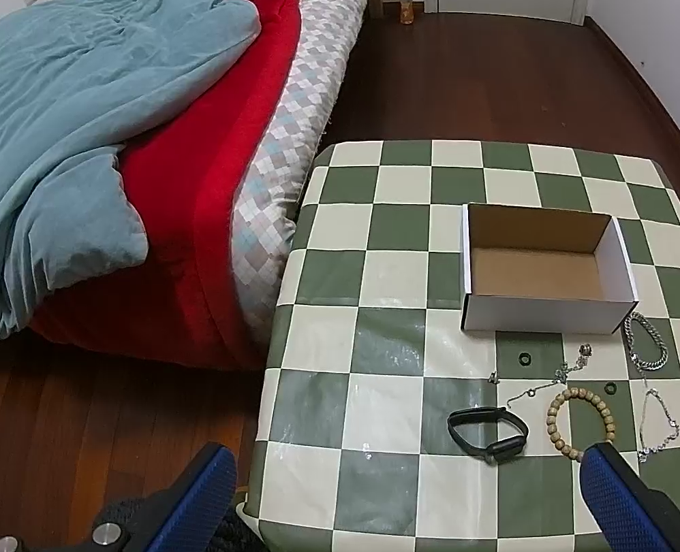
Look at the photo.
The spot at (169, 354) has a depth from the camera of 2.4 feet.
The straight-line distance between the spot at (450, 9) and the spot at (362, 82) is 3.3 feet.
Comparing the spot at (362, 82) with the spot at (188, 244), the object at greater depth is the spot at (362, 82).
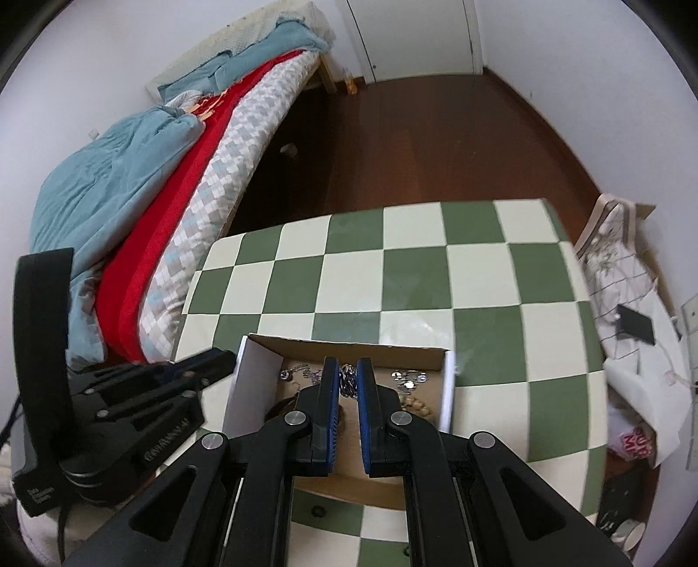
The spot at (270, 159) has a depth from the camera of 4.5 feet.
The straight-line distance between the spot at (538, 285) and the spot at (323, 148) is 4.3 feet.
Comparing the spot at (466, 346) with the spot at (160, 131), the object at greater depth is the spot at (160, 131).
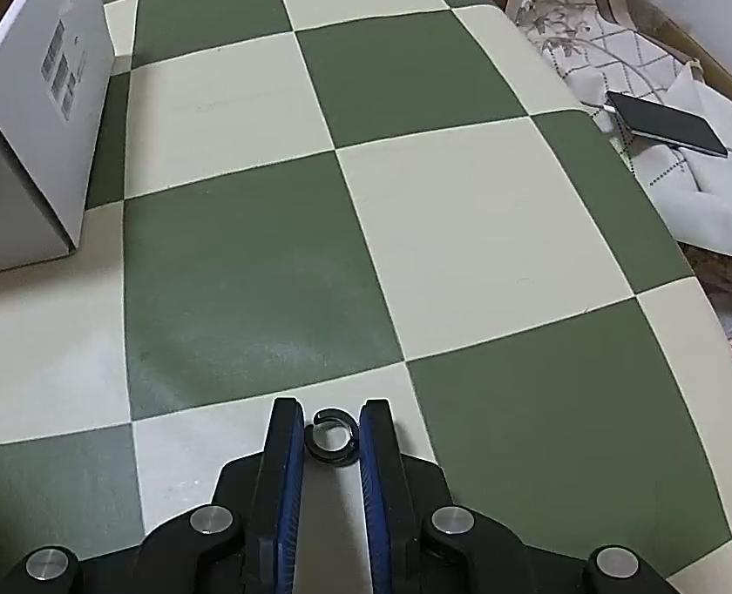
The spot at (351, 151) has a depth from the camera of 0.6 feet.
The straight-line distance between the spot at (351, 151) and the spot at (247, 77) is 0.2 feet.
Comparing the spot at (247, 77) with the spot at (628, 539), the object at greater depth is the spot at (247, 77).
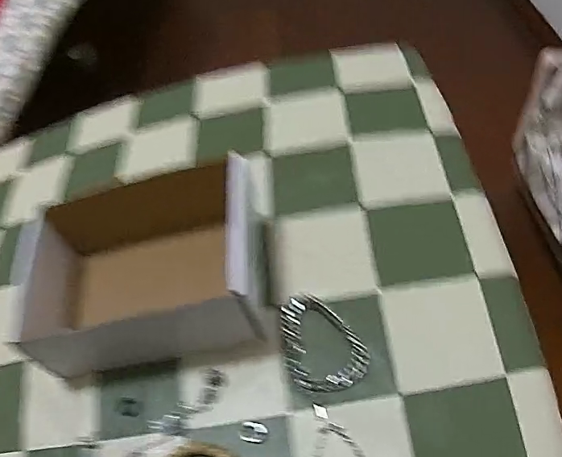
The spot at (271, 175) has a depth from the camera of 1.5 feet.
The straight-line distance between the spot at (73, 115) and the spot at (552, 184) is 4.2 feet.
Comparing the spot at (552, 184) with the spot at (397, 309), the object at greater depth is the spot at (552, 184).
